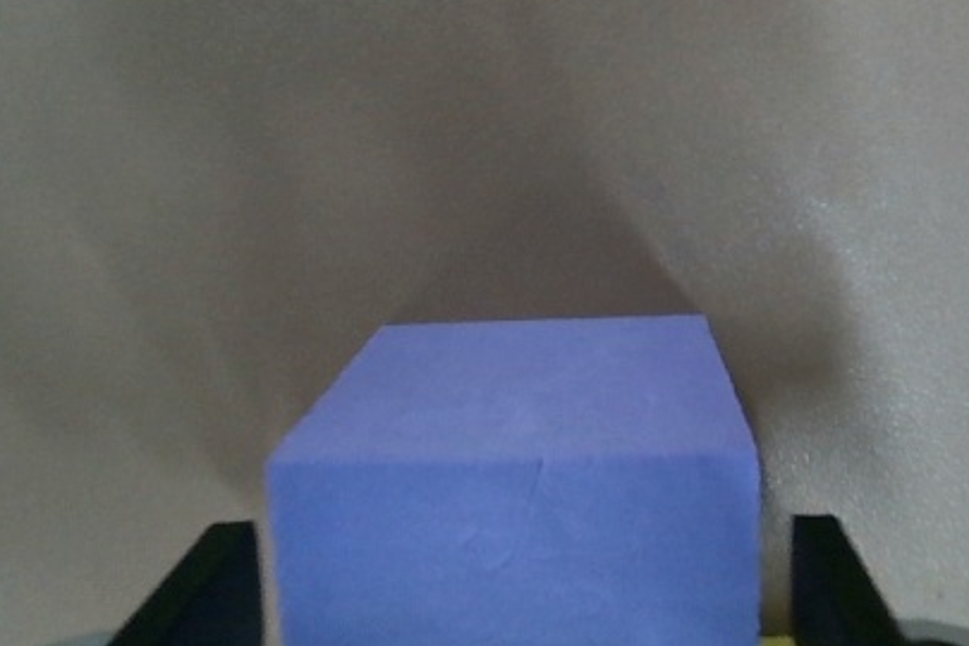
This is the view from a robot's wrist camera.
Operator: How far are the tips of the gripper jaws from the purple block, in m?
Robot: 0.064 m.
